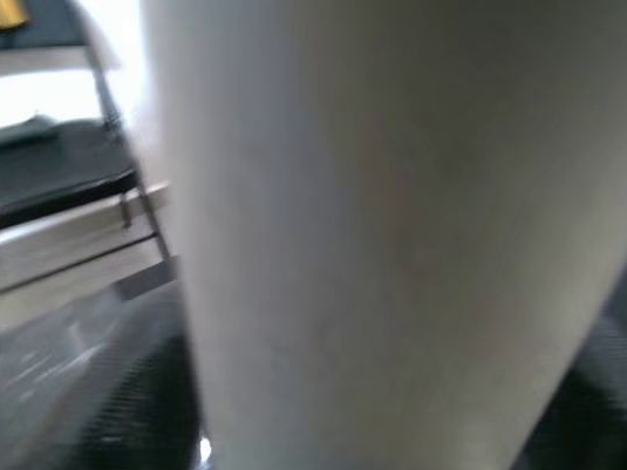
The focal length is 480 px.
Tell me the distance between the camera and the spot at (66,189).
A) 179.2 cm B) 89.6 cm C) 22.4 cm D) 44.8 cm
B)
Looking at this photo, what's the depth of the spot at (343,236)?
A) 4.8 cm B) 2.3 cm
A)
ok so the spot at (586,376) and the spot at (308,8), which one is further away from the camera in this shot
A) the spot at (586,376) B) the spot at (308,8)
A)
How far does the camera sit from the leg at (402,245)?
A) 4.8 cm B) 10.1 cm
A)
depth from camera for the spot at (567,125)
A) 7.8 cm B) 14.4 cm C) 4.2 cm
C)
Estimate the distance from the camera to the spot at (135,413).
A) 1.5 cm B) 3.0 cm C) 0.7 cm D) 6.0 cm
D)
